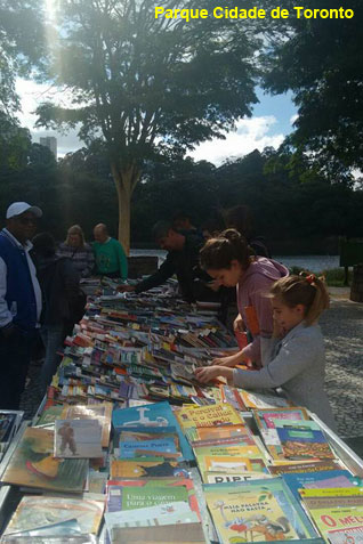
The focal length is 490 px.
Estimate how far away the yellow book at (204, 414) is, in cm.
188.3
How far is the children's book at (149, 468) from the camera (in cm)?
150.8
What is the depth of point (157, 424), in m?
1.85
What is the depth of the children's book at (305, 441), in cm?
169.8
